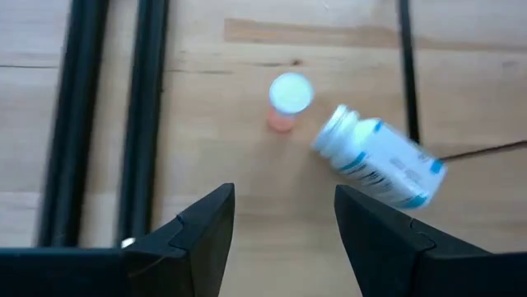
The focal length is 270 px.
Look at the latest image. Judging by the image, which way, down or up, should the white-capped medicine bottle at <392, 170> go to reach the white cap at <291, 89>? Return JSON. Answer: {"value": "up"}
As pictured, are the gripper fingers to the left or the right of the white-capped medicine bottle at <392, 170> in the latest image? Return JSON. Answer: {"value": "left"}
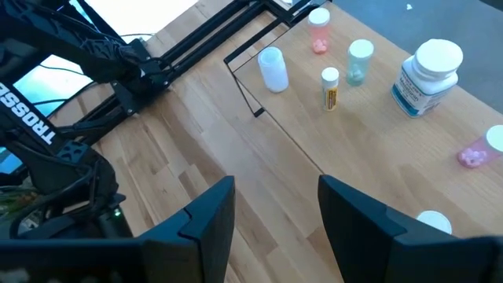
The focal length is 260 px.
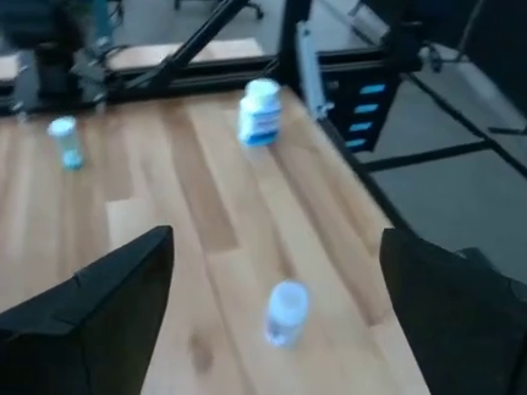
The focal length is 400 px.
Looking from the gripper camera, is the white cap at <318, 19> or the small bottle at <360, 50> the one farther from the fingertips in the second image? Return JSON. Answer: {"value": "white cap"}
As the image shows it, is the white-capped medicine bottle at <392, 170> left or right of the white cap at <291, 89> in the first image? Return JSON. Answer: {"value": "right"}
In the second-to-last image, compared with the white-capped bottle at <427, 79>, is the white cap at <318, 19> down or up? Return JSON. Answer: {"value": "up"}
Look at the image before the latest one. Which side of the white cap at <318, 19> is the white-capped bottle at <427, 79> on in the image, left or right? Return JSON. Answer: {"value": "right"}
